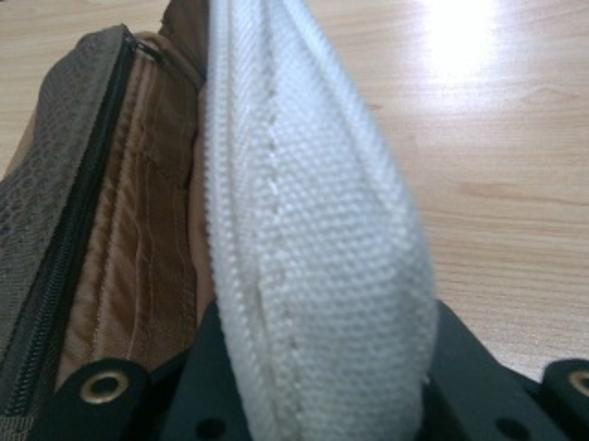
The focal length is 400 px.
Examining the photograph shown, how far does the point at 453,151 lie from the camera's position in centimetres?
17.8

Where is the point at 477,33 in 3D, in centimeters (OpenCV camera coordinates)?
(10.2, -10.4, 22.9)

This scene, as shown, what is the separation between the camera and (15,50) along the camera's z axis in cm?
34.1

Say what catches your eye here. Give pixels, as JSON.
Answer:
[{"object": "dark zipper", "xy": [65, 248]}]

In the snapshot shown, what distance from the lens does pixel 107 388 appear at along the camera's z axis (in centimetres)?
5.3

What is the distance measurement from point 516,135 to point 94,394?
0.186 m

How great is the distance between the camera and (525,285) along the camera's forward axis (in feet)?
0.449

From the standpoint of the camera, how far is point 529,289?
5.35 inches

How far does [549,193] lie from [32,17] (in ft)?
1.539

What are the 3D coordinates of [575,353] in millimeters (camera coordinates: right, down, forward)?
(82, 39, 122)

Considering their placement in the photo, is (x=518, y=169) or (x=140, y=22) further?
(x=140, y=22)

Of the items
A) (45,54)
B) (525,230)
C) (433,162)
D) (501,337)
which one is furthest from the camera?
(45,54)

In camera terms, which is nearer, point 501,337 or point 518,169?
point 501,337

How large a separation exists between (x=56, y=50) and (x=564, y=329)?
388mm

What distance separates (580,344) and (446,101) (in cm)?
12.1

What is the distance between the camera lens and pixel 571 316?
12.9cm

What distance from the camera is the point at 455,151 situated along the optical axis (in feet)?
0.585

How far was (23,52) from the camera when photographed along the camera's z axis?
33.4 cm
